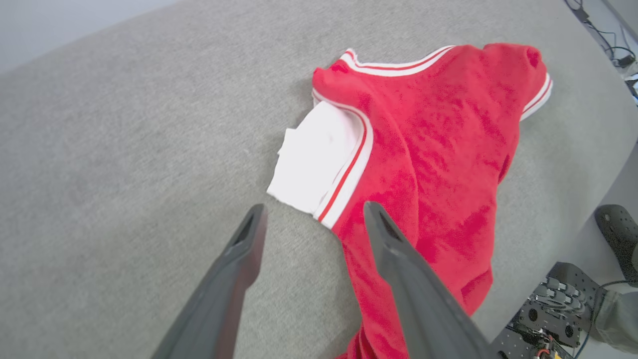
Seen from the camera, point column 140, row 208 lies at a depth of 7.7 in.
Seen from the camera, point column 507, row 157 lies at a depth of 9.0 in.
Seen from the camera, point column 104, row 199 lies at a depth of 7.6 in.
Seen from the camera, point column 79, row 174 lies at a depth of 7.7 in.
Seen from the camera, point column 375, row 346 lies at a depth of 6.7 in.
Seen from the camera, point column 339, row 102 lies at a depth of 8.6 in.
